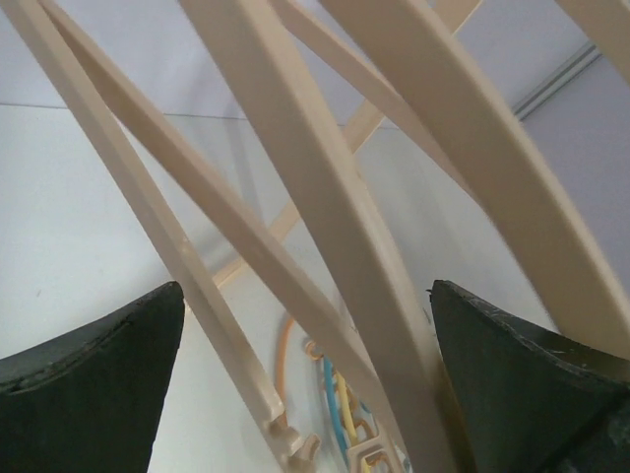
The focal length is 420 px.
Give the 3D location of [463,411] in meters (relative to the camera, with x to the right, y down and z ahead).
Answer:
(0.042, 0.050, 0.120)

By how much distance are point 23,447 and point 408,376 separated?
0.080 meters

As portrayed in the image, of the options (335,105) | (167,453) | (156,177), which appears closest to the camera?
(167,453)

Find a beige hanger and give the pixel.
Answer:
[331,247]

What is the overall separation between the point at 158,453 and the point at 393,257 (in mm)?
428

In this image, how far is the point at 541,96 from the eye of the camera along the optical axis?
2.877ft

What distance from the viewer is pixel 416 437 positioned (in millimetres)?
112

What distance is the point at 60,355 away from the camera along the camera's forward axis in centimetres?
8.3

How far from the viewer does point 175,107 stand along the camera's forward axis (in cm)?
61.5

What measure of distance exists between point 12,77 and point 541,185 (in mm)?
588

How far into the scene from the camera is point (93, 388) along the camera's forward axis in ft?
0.285

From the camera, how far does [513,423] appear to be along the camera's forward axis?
90mm

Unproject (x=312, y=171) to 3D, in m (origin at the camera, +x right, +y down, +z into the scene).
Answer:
(-0.001, -0.015, 0.097)

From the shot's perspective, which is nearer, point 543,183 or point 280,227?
point 543,183

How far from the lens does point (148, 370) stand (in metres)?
0.115

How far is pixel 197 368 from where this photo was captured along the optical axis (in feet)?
1.569

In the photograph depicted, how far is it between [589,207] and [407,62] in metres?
0.890

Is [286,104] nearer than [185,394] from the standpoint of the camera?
Yes
